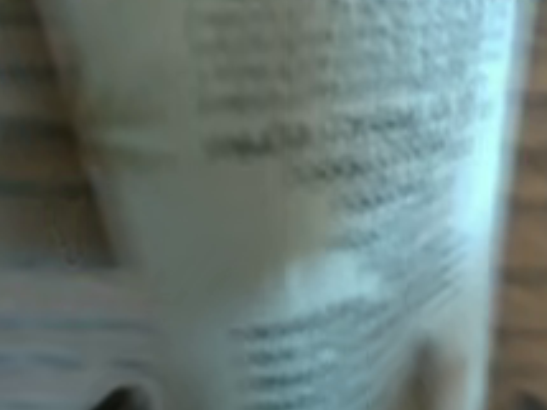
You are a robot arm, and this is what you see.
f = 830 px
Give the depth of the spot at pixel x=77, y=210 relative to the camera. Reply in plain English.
I'd say 116 mm.
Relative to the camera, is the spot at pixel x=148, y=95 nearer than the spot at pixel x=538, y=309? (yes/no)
yes
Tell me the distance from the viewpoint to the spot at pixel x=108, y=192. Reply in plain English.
Looks like 113 mm.
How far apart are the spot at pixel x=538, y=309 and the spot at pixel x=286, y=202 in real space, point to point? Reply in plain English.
Roughly 58 mm in a straight line.
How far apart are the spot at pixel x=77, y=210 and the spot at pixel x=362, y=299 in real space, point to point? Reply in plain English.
About 42 mm apart.
